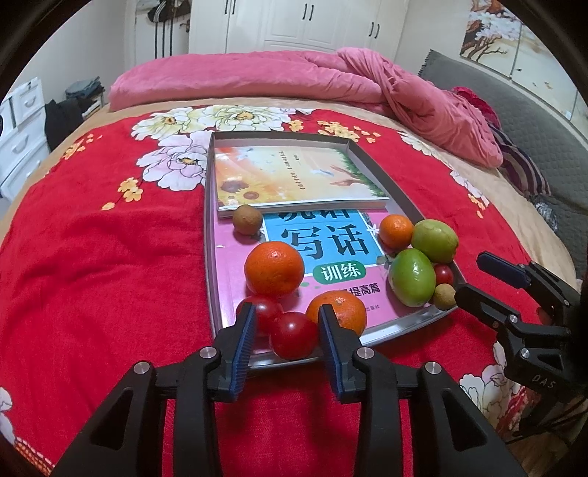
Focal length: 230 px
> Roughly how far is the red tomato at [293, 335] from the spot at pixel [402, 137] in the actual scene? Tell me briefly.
Best guess: 0.53 metres.
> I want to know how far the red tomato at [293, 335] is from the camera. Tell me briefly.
Around 0.11 metres.
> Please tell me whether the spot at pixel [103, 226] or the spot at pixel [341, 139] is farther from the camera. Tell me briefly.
Farther: the spot at pixel [341, 139]
